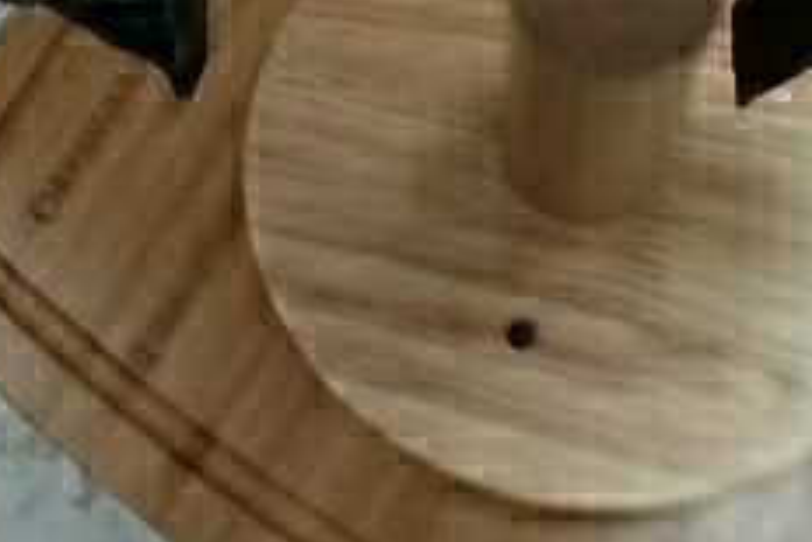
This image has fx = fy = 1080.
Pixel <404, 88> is 0.04 metres above the counter.
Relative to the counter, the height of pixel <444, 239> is 0.04 metres.
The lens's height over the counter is 0.26 metres.
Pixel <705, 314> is 0.04 metres above the counter.
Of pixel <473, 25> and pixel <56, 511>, pixel <56, 511> is lower.
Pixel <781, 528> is 0.02 metres above the counter.
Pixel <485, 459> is 0.04 metres above the counter.
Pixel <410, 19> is 0.04 metres above the counter.
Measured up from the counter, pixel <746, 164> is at 0.04 metres.
